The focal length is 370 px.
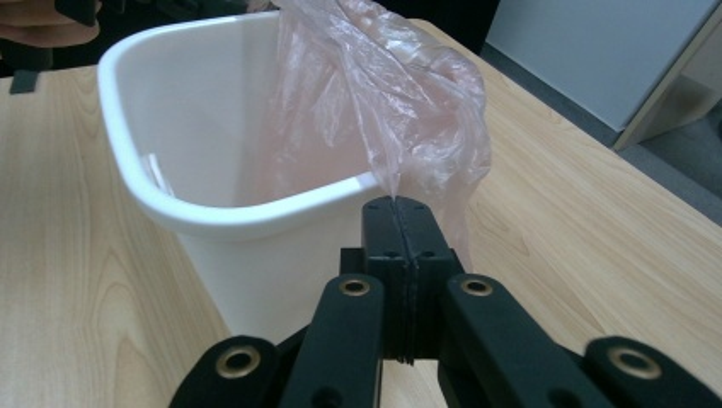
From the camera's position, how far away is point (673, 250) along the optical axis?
309mm

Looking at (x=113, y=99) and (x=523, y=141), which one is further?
(x=523, y=141)

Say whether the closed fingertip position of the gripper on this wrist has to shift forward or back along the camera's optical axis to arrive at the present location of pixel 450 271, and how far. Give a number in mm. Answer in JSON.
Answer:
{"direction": "back", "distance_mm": 33}

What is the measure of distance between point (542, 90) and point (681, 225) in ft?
4.613

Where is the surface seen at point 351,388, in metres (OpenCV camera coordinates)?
(-0.001, 0.024, 0.049)

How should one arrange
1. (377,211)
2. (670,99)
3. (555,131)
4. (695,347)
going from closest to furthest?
(377,211), (695,347), (555,131), (670,99)

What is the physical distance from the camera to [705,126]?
154.2 centimetres

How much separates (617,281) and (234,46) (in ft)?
1.022

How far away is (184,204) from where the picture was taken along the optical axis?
0.319ft

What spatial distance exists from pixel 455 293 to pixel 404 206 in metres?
0.042

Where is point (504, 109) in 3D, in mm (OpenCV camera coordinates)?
(169, -110, 431)

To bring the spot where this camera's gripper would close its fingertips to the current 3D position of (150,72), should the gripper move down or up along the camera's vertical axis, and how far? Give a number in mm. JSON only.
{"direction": "up", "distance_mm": 64}

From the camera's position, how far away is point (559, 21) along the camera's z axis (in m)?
1.420

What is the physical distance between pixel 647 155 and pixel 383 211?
1674mm

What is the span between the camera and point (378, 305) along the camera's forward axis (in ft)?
0.216

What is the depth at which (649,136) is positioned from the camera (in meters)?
1.434

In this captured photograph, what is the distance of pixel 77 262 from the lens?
0.840 ft

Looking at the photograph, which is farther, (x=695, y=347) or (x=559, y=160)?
(x=559, y=160)

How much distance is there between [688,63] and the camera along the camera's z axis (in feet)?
3.735

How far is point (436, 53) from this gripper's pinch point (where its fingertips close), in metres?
0.093

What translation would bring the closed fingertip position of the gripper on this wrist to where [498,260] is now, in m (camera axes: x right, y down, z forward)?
(0.098, 0.038, 0.174)

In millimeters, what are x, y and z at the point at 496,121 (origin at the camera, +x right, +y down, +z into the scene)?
(152, -92, 412)

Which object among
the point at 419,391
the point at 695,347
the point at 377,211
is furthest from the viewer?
the point at 695,347

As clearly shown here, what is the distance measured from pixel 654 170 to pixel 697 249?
1275 mm

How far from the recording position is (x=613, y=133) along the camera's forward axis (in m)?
1.364

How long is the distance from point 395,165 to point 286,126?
0.090 meters

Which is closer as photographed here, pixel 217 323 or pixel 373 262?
pixel 373 262
